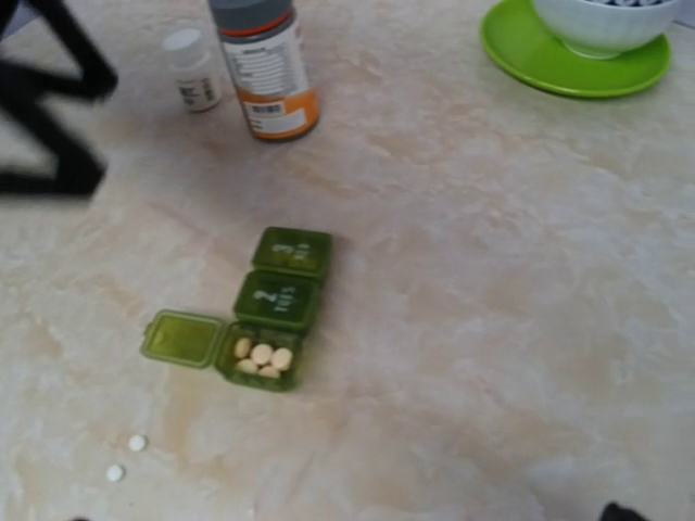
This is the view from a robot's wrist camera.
Operator: Looking at the gripper camera image, is the small white bottle narrower than 20mm?
Robot: No.
Operator: Which way, right or left, should the small white bottle be shifted to be centred horizontally in the image?
Robot: Right.
